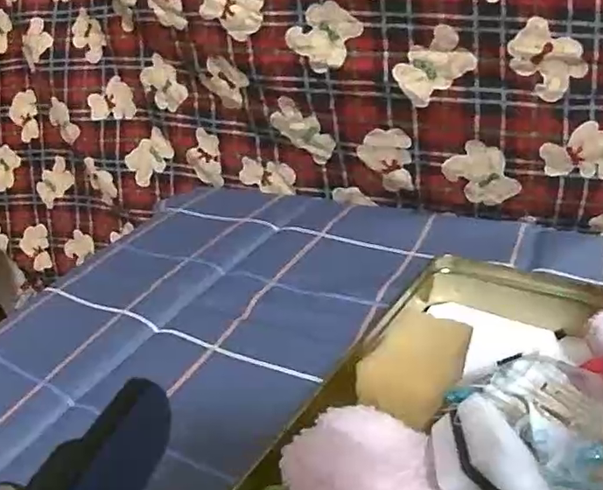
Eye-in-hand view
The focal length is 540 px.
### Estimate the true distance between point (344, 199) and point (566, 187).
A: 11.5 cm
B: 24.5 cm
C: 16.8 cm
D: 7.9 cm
B

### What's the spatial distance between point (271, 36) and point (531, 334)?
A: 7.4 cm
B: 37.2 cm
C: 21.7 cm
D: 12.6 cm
B

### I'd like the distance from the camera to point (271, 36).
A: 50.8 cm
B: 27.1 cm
A

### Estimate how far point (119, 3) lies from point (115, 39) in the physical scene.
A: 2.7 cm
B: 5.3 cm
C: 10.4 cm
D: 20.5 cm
B

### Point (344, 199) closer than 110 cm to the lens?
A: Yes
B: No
A

